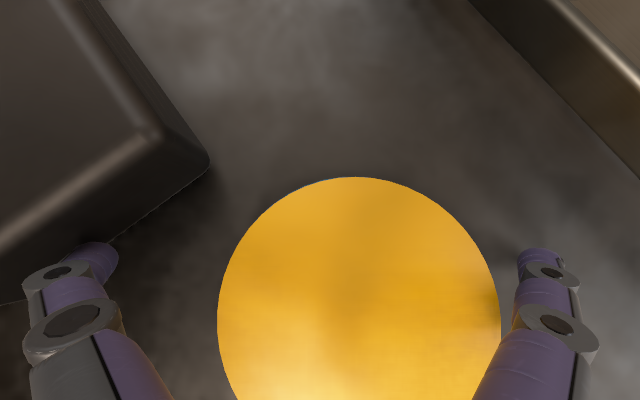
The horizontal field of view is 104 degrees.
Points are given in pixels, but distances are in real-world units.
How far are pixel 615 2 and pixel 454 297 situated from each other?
13.1 cm

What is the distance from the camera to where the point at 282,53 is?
145 millimetres

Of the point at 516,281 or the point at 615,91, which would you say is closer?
the point at 615,91

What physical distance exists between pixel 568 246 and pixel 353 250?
4.69 inches

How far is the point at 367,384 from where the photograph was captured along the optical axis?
8.8 cm

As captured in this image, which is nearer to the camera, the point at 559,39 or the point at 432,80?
the point at 559,39

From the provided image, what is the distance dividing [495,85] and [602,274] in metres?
0.11

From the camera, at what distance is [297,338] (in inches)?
3.56

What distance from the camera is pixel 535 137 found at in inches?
5.32

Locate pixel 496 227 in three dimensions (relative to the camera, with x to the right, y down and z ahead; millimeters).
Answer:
(91, 14, 130)

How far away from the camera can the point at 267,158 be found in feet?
0.45

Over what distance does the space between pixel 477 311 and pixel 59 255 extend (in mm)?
175

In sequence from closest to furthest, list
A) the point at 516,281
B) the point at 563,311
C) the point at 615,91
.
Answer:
the point at 563,311 → the point at 615,91 → the point at 516,281

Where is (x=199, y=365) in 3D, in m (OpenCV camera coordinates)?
(-0.060, 0.083, 0.125)

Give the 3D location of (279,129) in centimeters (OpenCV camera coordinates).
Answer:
(-2.3, -3.9, 14.0)

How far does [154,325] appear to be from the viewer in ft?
0.42

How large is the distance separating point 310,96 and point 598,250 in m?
0.17

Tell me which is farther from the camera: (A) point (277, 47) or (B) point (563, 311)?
(A) point (277, 47)

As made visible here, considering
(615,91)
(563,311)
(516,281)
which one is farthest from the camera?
(516,281)

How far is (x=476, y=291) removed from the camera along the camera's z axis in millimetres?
93

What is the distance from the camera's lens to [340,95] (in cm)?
14.1

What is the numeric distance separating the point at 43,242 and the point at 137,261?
0.04 metres

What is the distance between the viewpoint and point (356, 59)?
0.471 ft
